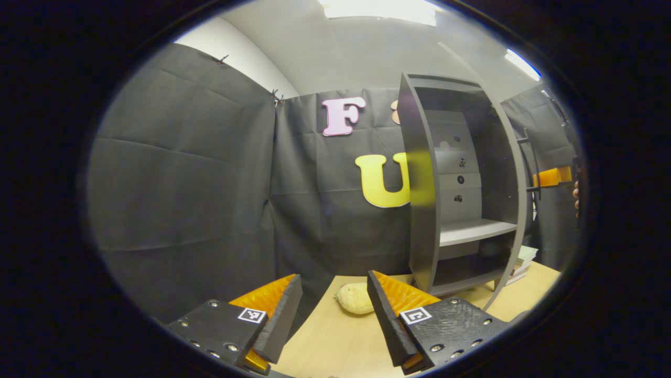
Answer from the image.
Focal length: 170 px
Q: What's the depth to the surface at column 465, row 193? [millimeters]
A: 644 millimeters or so.
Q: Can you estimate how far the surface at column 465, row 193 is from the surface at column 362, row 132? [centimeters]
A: The distance is about 72.6 centimeters.
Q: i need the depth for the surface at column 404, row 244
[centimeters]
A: Its depth is about 84.5 centimeters.
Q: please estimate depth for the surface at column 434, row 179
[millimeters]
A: 423 millimeters or so.
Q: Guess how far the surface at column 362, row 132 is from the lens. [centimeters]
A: It's roughly 98.7 centimeters from the lens.
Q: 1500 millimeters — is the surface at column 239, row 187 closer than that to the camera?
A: yes
